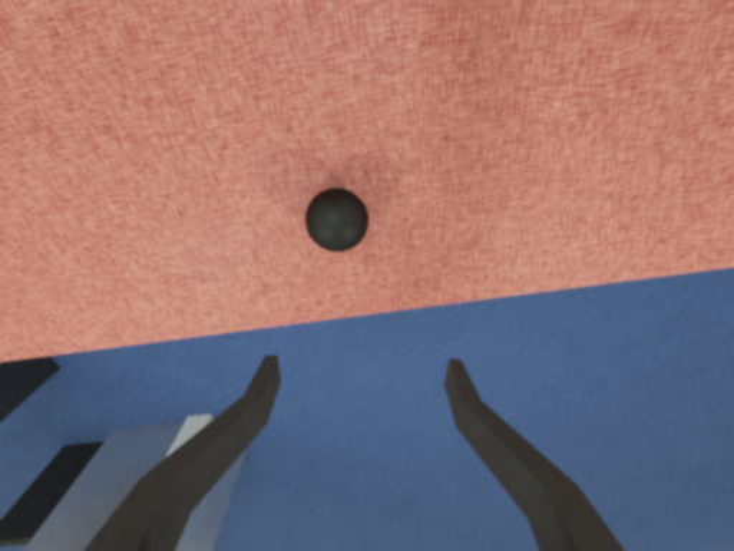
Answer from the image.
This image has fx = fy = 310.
nearer to end effector the spot at pixel (x=463, y=148) vs the ball ... ball
jaw alignment to the spot at pixel (x=644, y=105) (mm) ... 269 right, 116 up
fingertips to the spot at pixel (x=644, y=22) (mm) ... 379
the spot at pixel (x=644, y=105) approach depth from the gripper tips (mm) ... 235
